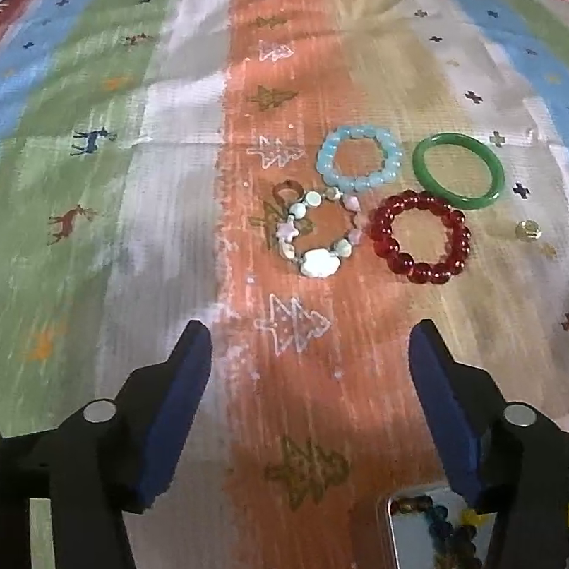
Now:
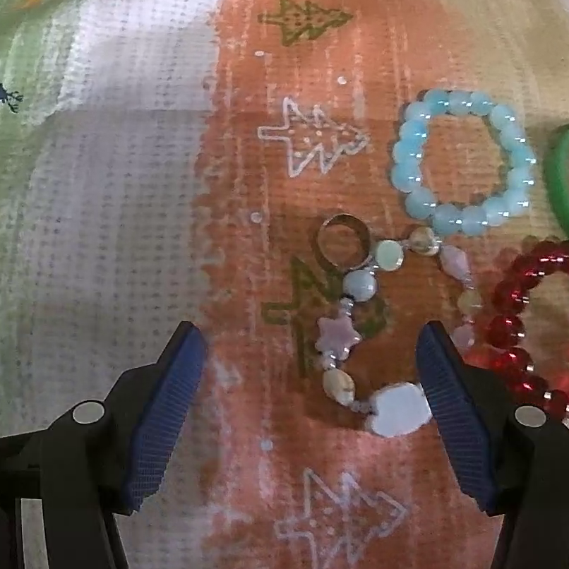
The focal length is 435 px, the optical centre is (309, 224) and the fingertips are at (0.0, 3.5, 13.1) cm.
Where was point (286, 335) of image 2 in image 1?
[260, 230]
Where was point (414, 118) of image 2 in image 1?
[330, 140]
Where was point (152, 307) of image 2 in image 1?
[194, 219]
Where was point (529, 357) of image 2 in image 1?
[397, 244]
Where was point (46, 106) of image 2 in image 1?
[132, 139]
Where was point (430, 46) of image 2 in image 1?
[342, 105]
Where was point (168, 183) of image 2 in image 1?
[202, 172]
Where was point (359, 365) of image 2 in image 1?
[298, 243]
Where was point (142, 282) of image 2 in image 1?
[190, 209]
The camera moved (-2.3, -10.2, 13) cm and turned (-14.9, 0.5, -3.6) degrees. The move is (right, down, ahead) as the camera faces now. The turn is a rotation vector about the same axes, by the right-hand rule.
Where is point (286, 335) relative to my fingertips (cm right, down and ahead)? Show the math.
In image 1: (260, 230)
Lens distortion: small
With the camera's turn undone = (260, 230) rotated by (14.9, -0.5, 3.6) degrees = (258, 111)
Parallax in y = 111 - 335 = -224 px
Pixels from centre = 111 - 224 = -113 px
Depth = (focal length · move down - pixels from centre · move ahead) / parallax = (435 · (-10.2) - (-113) · 13) / (-224) = (-4437 - (-1469)) / (-224) = -2968 / (-224) = 13.2 cm
Right of the camera = (x - centre x) · depth / focal length = (286 - 309) · 13.2 / 435 = -0.7 cm
Down from the camera = (y - centre y) · depth / focal length = (335 - 224) · 13.2 / 435 = 3.4 cm
Offset = (right, down, depth) - fingertips = (-0.7, 3.4, 13.2) - (0.0, 3.5, 13.1) = (-0.7, -0.1, 0.1) cm
Would the fingertips close on that exact spot? yes
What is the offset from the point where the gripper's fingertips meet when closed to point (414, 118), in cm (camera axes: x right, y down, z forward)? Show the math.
In image 1: (330, 140)
Lens distortion: small
With the camera's turn undone = (330, 140) rotated by (14.9, -0.5, 3.6) degrees = (337, 15)
Parallax in y = 15 - 118 = -103 px
Pixels from centre = 15 - 224 = -209 px
Depth = (focal length · move down - pixels from centre · move ahead) / parallax = (435 · (-10.2) - (-209) · 13) / (-103) = (-4437 - (-2717)) / (-103) = -1720 / (-103) = 16.7 cm
Right of the camera ≈ 4.2 cm
Down from the camera ≈ -4.2 cm
Offset = (right, down, depth) - fingertips = (4.2, -4.2, 16.7) - (0.0, 3.5, 13.1) = (4.2, -7.7, 3.6) cm
Would the fingertips close on that exact spot? no
